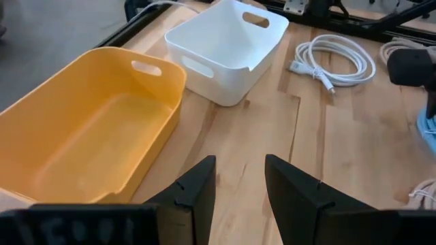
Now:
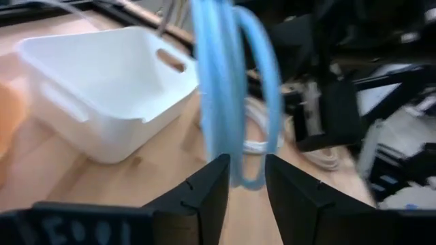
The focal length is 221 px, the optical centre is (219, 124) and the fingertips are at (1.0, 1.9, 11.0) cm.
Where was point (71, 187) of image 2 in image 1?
[211, 125]
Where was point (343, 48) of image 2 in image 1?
out of view
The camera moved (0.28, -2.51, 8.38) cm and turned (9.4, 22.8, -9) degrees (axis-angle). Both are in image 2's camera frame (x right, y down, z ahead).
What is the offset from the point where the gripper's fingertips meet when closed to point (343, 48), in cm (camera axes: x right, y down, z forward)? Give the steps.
In image 1: out of view, so can't triangulate
Estimated depth ≈ 15.7 cm
Right of the camera = (x - centre x) × depth / focal length = (343 - 219) × 15.7 / 221 = 8.8 cm
Down from the camera = (y - centre y) × depth / focal length = (48 - 124) × 15.7 / 221 = -5.4 cm
From the fingertips = (right, down, depth) - fingertips = (8.8, -5.4, 15.7) - (1.0, 1.9, 11.0) = (7.8, -7.3, 4.7) cm
If I closed now, would that point be between the fingertips? no
